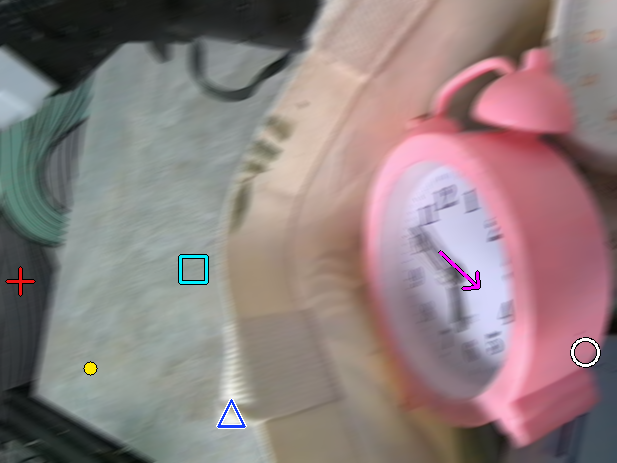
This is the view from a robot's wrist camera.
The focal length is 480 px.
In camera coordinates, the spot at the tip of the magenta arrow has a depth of 171 millimeters.
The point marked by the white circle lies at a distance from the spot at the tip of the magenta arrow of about 43 millimeters.
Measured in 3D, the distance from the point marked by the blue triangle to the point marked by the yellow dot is 592 millimeters.
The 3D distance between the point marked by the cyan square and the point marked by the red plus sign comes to 349 millimeters.
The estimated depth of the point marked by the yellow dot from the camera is 703 millimeters.
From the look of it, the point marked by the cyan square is 597 millimeters from the camera.
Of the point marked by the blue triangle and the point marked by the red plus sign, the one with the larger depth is the point marked by the red plus sign.
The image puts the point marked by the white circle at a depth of 147 millimeters.
